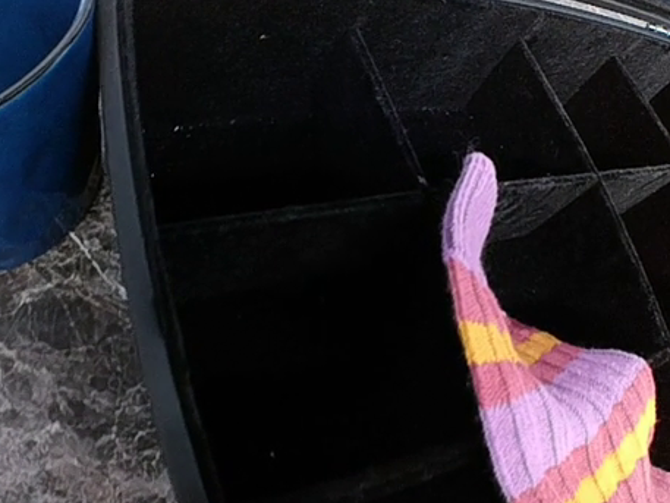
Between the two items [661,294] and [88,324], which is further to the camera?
[661,294]

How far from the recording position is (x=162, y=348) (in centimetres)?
9.0

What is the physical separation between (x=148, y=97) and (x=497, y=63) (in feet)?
0.51

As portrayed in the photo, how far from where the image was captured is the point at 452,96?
0.23 m

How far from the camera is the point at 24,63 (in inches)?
6.23

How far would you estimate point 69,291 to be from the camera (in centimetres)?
16.0

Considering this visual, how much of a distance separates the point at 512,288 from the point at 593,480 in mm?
102

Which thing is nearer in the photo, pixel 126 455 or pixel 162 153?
pixel 126 455

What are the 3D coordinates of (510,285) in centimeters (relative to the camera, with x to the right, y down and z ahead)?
(7.5, 1.4, 20.5)

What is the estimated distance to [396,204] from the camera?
146mm

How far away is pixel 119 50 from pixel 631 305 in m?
0.19

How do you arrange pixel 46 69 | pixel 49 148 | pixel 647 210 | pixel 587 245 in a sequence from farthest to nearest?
pixel 647 210 → pixel 587 245 → pixel 49 148 → pixel 46 69

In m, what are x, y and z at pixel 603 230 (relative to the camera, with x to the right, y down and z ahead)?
(0.106, -0.009, 0.181)

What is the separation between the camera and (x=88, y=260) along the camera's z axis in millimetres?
166

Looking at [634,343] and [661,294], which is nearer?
[634,343]

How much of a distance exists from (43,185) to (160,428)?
8.5 centimetres

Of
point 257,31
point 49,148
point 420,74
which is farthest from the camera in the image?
point 420,74

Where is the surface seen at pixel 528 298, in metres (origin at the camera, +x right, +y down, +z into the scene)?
(0.082, 0.019, 0.201)

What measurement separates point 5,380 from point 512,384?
0.513 feet

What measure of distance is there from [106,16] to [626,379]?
0.623 ft

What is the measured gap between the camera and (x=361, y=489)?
4.51 inches

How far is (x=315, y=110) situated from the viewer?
201mm

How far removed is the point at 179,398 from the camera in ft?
0.29
